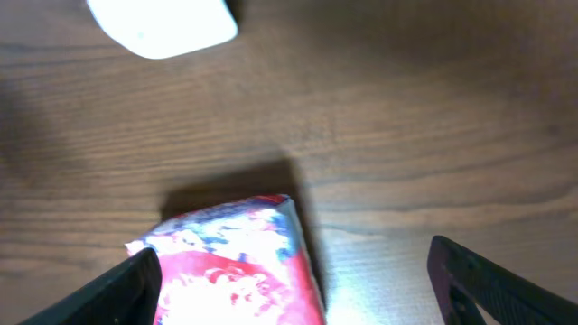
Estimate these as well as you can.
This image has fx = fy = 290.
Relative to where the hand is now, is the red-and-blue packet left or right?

left

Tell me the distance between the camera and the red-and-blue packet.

0.20 meters

